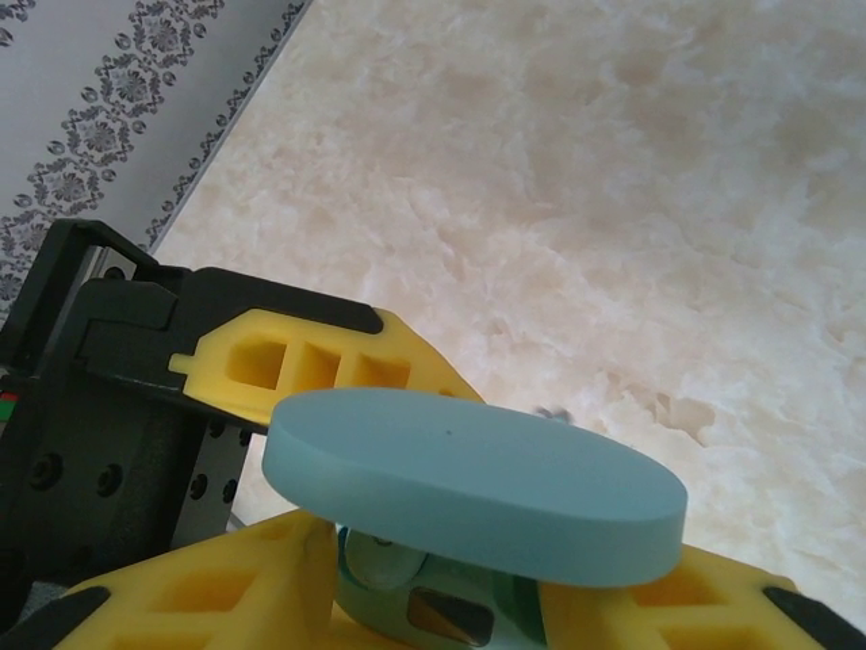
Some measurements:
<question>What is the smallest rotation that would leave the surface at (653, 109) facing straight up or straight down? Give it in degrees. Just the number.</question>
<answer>0</answer>
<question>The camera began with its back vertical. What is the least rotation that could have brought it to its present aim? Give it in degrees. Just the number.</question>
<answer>67</answer>
